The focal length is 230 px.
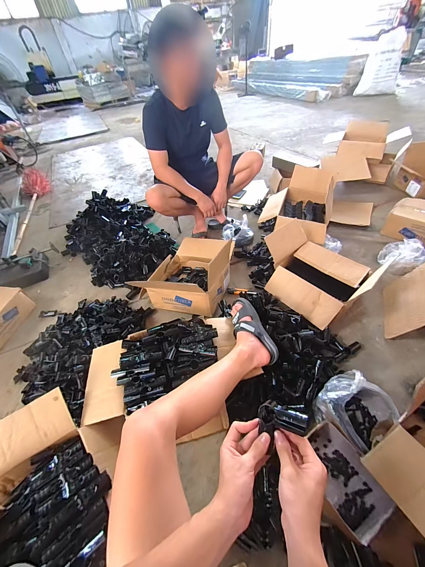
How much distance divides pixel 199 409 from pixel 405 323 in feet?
2.833

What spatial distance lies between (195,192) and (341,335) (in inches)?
43.05

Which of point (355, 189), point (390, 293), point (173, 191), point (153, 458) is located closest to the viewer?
point (153, 458)

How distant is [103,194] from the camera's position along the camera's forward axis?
1662 mm

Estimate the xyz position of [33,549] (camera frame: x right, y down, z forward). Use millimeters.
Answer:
(-398, 592, 503)

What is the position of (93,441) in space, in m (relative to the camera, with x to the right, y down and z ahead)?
(-0.334, 0.444, 0.635)

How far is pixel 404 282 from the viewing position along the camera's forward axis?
1010mm

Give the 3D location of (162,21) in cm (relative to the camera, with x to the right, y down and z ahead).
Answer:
(-20.2, -104.8, 90.6)

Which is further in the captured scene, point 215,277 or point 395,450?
point 215,277

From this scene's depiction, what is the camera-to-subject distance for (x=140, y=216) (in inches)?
69.12

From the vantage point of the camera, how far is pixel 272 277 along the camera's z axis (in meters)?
1.049

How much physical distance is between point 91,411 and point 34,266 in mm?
1113

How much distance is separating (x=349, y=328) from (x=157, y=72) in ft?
4.813

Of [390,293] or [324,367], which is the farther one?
[390,293]

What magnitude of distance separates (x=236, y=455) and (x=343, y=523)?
392mm

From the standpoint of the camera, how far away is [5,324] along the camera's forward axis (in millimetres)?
1065

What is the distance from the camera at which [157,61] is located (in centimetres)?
102.9

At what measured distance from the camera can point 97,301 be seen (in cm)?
115.4

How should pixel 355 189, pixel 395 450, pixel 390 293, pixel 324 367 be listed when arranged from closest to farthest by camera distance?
pixel 395 450, pixel 324 367, pixel 390 293, pixel 355 189

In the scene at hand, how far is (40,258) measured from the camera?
4.683 feet

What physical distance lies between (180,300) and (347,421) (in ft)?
2.348

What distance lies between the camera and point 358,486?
61.9 centimetres

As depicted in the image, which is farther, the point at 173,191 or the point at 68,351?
the point at 173,191
